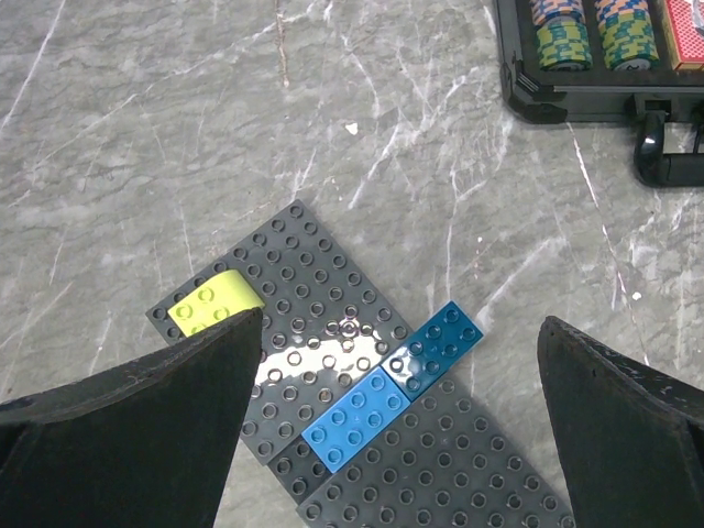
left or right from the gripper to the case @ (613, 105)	right
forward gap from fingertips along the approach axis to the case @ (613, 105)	0.251 m
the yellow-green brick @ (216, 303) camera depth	0.299 m
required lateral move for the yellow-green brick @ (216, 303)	left
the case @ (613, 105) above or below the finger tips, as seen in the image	above
